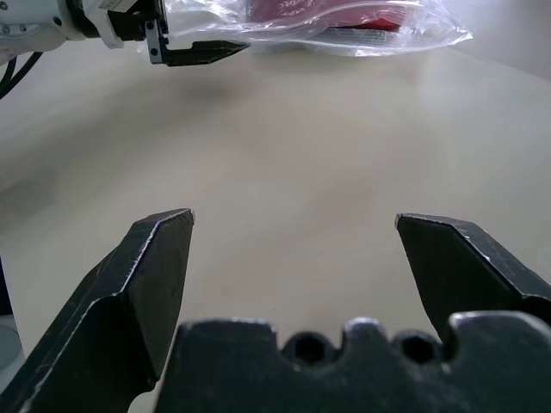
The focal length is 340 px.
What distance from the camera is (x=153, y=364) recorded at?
0.066 m

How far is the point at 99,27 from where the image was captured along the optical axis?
10.13 inches

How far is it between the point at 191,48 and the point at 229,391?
29.6cm

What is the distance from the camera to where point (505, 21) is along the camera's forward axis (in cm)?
30.7

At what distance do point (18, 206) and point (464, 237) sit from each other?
0.289 meters

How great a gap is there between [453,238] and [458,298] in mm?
13

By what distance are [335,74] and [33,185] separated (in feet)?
0.854

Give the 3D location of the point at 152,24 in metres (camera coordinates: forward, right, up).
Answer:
(0.265, -0.094, 0.143)

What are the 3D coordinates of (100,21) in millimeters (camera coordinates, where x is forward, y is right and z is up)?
(253, -129, 140)

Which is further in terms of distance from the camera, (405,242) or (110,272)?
(405,242)

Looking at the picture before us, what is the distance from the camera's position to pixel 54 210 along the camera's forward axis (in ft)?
0.793

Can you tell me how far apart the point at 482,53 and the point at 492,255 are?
29.1 centimetres

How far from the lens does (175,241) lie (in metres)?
0.084

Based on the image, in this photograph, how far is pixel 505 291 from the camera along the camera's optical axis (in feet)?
0.198

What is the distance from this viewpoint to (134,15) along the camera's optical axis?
259mm

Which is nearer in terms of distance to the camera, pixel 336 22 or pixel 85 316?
pixel 85 316

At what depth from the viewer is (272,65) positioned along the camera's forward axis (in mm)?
307

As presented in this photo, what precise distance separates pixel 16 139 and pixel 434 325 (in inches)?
14.08

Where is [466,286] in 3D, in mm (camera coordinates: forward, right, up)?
(70, 40, -17)

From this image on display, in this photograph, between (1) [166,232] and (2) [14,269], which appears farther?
(2) [14,269]

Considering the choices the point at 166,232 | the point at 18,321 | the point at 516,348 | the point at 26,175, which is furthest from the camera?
the point at 26,175

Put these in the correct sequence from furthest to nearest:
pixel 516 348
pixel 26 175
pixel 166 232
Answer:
pixel 26 175 > pixel 166 232 > pixel 516 348

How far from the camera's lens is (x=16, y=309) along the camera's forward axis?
0.196m
